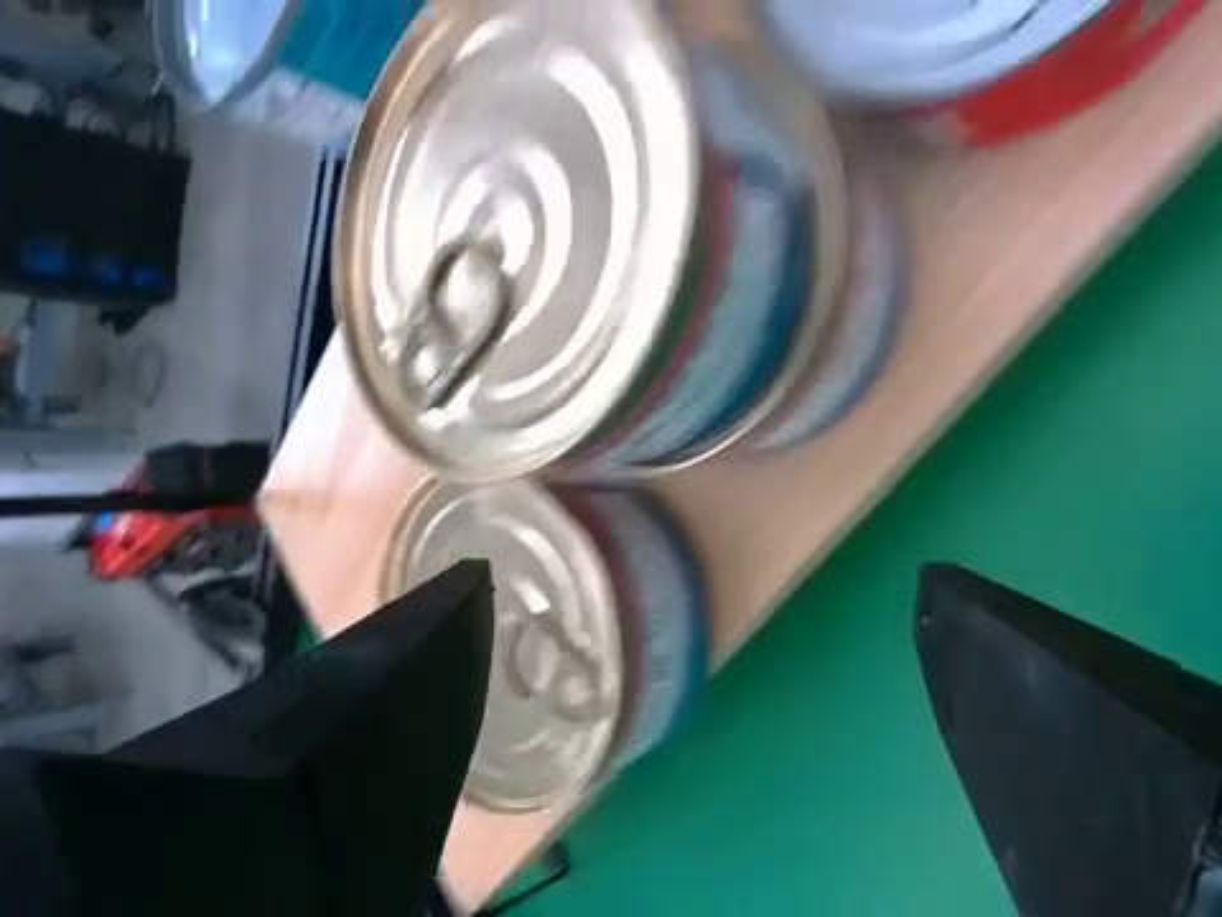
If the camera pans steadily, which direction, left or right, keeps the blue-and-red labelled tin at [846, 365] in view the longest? Right.
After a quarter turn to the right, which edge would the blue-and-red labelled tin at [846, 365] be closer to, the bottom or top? Bottom.
